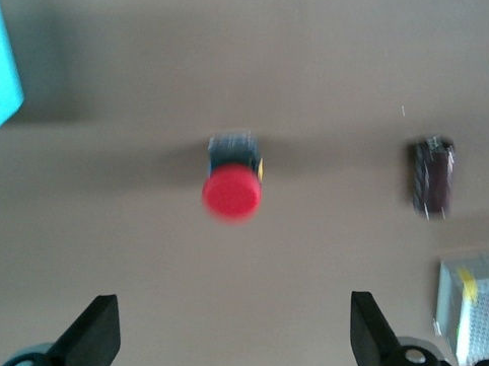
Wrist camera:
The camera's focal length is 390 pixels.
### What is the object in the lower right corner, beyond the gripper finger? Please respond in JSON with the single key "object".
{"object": "pale blue-grey box-like item with a yellow mark"}

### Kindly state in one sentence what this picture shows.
The picture shows a robotic gripper's black fingers above a plain surface holding a few scattered small objects.

### With 2 inches more along my pointing direction, would I still be short of the point at pixel (232,192)?
yes

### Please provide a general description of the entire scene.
The view looks down on a plain, greyish-beige surface on which several small objects are spread apart. Near the middle is an item with a round red top and a dark body, while a dark, shiny object and a pale box-like object lie towards the right, and part of a bright turquoise object enters at the upper left. Two black gripper fingers are visible along the bottom edge.

